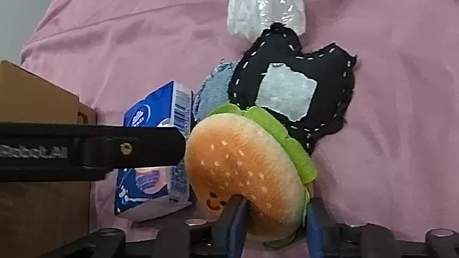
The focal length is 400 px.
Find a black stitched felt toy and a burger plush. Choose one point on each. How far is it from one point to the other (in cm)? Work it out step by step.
Black stitched felt toy: pixel (306, 90), depth ≈ 17.9 cm
Burger plush: pixel (238, 151), depth ≈ 14.9 cm
Difference across the image ≈ 3.7 cm
Depth difference = 17.9 − 14.9 = 3.0 cm
Distance = √(difference across the image² + depth difference²) = √(3.7² + 3.0²) = 4.8 cm
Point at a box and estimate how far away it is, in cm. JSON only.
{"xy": [11, 223], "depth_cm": 21.0}
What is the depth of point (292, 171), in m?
0.142
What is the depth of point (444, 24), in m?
0.172
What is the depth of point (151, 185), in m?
0.203
